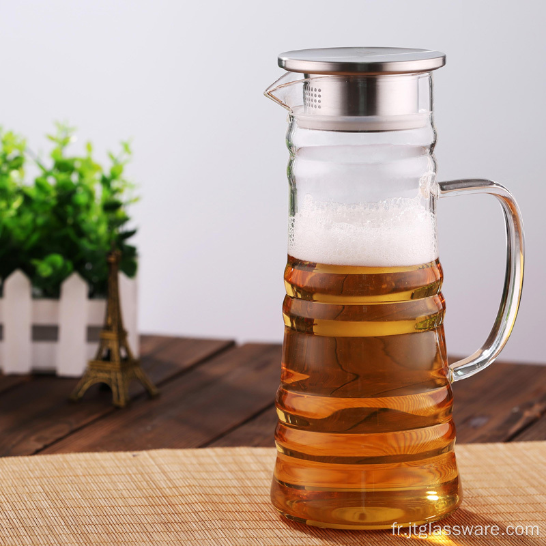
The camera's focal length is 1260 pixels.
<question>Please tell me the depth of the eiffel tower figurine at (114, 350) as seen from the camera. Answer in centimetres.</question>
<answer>The eiffel tower figurine at (114, 350) sits about 97.9 cm away.</answer>
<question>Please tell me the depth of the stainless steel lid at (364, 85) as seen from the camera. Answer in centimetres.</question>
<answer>The stainless steel lid at (364, 85) sits about 65.0 cm away.</answer>
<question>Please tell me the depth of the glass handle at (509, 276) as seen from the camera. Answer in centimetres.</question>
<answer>The glass handle at (509, 276) sits about 71.0 cm away.</answer>
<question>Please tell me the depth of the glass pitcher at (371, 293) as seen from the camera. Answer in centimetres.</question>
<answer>The glass pitcher at (371, 293) sits about 66.7 cm away.</answer>
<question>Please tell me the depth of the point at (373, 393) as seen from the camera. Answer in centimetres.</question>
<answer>The point at (373, 393) sits about 67.1 cm away.</answer>
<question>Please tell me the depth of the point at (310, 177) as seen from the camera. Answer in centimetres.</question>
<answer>The point at (310, 177) sits about 67.5 cm away.</answer>
